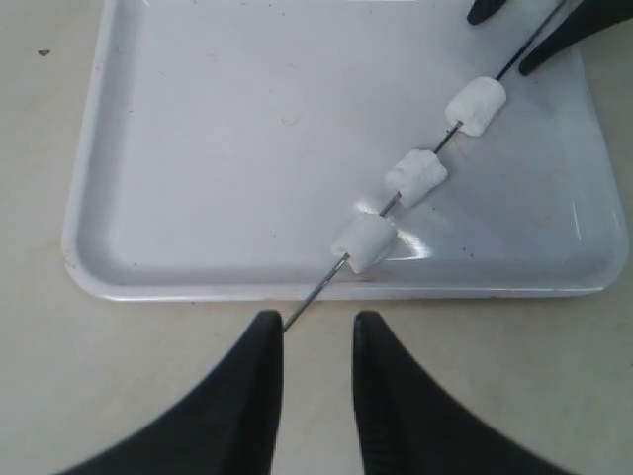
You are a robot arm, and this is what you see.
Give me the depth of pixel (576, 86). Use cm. 26.4 cm
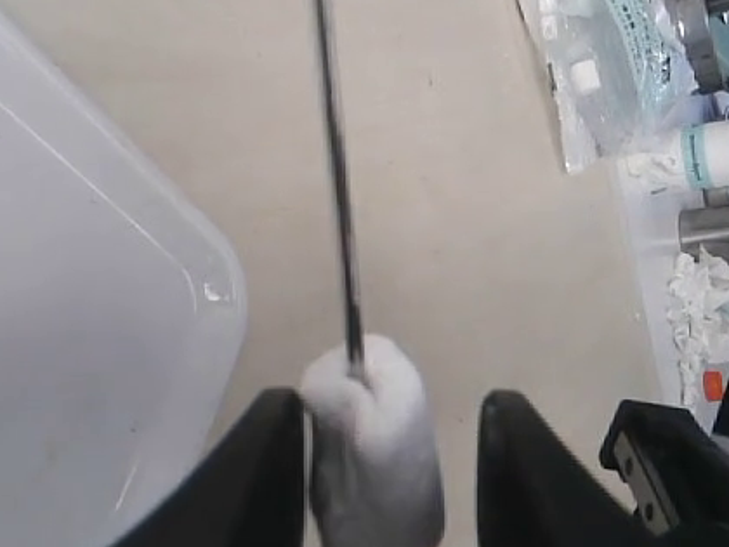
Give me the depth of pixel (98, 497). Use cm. 26.4 cm
